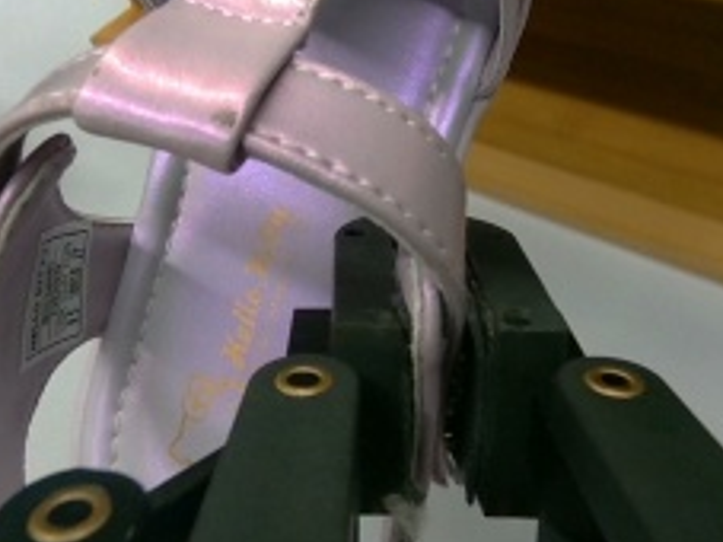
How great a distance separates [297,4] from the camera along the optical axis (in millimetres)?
81

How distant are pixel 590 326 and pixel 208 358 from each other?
155 mm

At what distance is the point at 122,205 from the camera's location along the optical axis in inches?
13.36

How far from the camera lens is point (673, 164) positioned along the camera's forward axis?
0.28m

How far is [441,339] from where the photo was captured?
83 millimetres

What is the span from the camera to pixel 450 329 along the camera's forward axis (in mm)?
83

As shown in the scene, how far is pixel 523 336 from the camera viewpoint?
0.08 metres

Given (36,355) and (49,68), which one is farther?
(49,68)

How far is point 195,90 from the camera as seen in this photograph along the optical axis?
7.2 cm

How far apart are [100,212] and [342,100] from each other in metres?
0.29

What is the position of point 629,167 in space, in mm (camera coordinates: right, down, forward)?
(109, -42, 279)

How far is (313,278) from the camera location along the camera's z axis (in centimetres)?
13.5

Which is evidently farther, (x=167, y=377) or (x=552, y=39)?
(x=552, y=39)

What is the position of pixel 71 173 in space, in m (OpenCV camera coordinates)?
(-0.153, -0.052, 0.362)

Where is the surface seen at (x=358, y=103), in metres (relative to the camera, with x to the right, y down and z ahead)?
(0.000, -0.019, 0.078)

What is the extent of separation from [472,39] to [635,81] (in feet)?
0.70

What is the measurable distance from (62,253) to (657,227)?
0.21 meters

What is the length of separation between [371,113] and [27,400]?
8.0 cm

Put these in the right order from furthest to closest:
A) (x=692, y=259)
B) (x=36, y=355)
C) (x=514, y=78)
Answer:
(x=514, y=78) → (x=692, y=259) → (x=36, y=355)

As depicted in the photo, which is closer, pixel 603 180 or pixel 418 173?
pixel 418 173

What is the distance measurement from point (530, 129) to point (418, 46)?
0.18 m

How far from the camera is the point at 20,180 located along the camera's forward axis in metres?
0.09

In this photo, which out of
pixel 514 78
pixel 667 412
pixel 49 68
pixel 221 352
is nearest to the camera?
pixel 667 412
